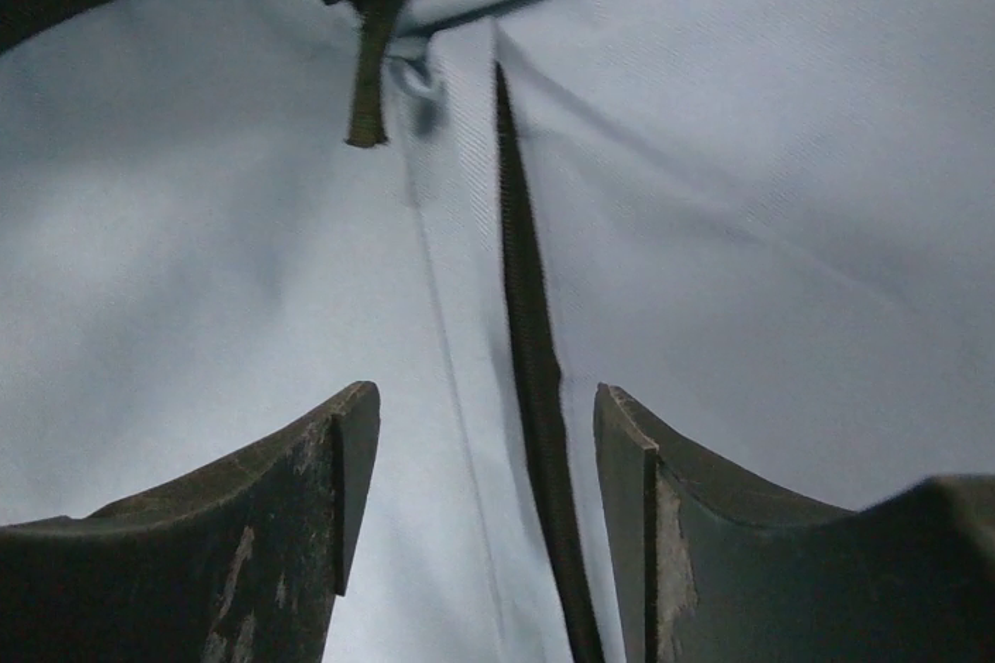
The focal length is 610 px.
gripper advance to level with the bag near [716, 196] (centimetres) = 6
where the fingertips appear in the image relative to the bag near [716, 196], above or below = below
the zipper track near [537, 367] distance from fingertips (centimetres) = 3
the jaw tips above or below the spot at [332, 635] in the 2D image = above
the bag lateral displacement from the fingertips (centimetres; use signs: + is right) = 6
